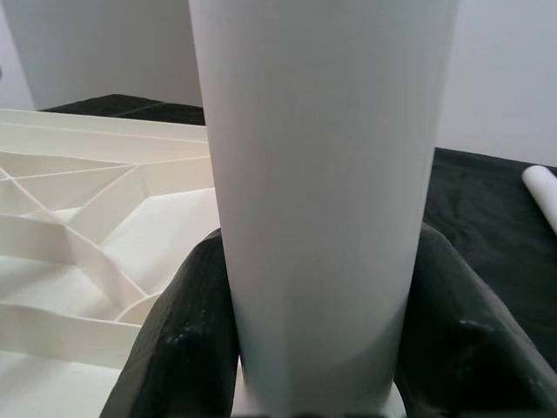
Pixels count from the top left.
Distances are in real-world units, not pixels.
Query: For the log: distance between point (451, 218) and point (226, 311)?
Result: Best guess: 0.339 metres.
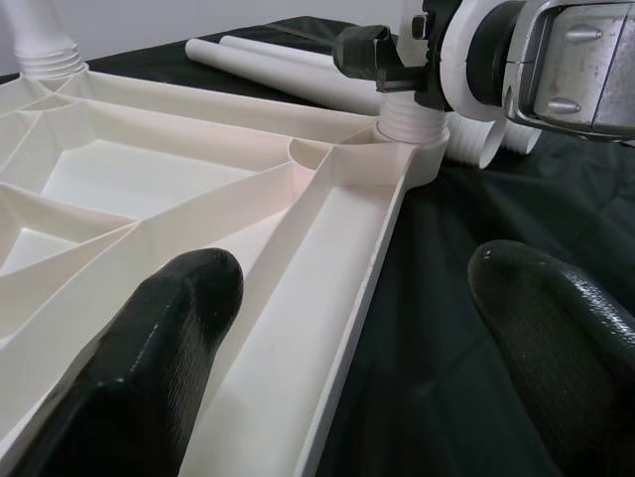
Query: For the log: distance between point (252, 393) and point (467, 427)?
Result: Best guess: 0.090 metres.
